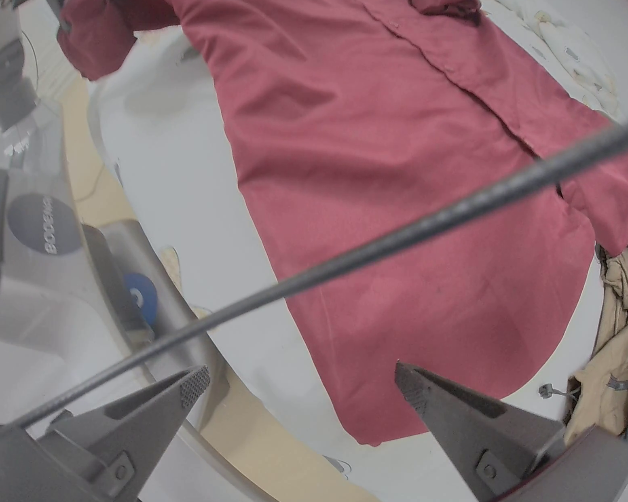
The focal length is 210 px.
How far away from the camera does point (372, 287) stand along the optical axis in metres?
0.111

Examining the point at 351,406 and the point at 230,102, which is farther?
the point at 230,102

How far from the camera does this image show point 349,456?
0.101 meters

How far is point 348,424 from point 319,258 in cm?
10.5

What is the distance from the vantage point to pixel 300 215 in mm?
119

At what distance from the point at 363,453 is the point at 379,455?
0.012 meters

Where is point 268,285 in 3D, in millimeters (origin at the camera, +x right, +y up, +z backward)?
(-26, -19, -118)

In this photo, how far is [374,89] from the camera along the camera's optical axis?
0.124 metres

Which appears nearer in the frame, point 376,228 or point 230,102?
point 376,228

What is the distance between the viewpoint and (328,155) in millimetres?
113

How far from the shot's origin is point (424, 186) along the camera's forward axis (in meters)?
0.110

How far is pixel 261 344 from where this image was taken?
0.375ft

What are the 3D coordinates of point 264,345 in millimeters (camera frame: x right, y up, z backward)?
(-29, -55, -114)

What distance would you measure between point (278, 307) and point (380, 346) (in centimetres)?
6.2

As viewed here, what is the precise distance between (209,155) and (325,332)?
14.1 cm

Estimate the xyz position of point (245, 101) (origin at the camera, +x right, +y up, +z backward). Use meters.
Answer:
(-0.049, 0.112, -0.134)

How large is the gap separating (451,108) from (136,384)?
28.5cm

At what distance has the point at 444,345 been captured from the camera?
0.100 metres

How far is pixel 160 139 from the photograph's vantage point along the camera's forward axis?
141 millimetres
